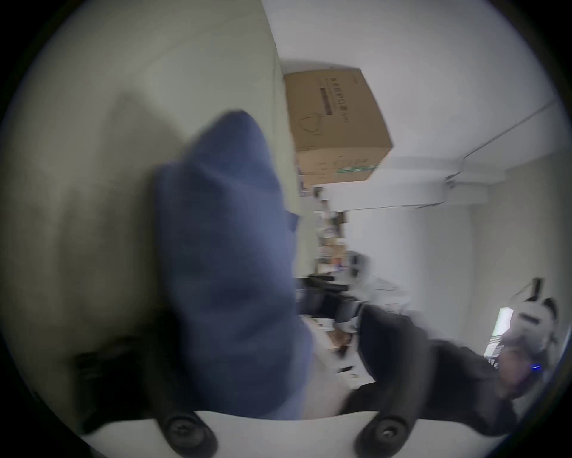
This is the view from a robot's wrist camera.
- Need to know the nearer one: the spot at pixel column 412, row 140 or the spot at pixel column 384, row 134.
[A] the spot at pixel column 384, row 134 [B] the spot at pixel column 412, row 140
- A
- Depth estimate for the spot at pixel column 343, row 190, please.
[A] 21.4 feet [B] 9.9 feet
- B
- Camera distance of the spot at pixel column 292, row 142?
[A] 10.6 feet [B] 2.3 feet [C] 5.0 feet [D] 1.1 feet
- B
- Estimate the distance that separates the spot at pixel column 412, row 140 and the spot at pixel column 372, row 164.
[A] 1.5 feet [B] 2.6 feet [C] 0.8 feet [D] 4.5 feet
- D
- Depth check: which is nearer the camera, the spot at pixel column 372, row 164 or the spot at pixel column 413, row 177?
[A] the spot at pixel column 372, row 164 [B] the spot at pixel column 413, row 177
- A
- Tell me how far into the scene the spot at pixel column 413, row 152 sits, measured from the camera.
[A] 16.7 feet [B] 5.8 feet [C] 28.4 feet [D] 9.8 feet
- B
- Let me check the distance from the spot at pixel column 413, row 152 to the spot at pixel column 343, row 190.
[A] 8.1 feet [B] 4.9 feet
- B
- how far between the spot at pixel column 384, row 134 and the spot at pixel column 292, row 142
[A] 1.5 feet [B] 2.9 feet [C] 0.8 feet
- A
